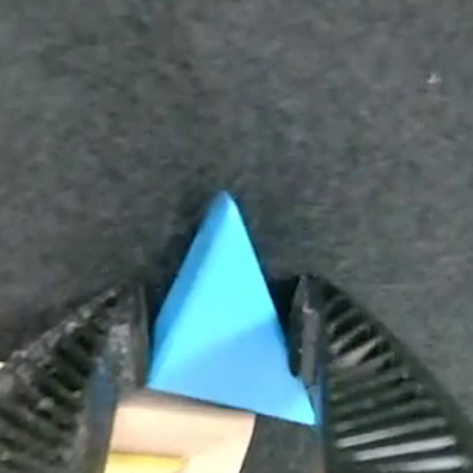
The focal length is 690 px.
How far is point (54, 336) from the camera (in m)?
0.112
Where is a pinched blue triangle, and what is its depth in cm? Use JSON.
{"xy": [225, 319], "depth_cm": 12.2}
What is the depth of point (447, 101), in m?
0.122
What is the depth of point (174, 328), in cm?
12.1
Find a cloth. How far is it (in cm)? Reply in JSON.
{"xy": [400, 43], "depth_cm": 11.6}
